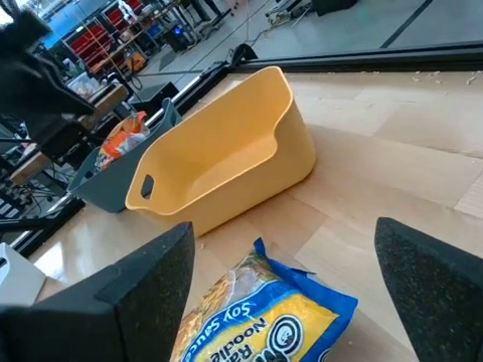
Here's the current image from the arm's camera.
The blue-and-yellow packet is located 4.3 in from the end effector's fingertips.
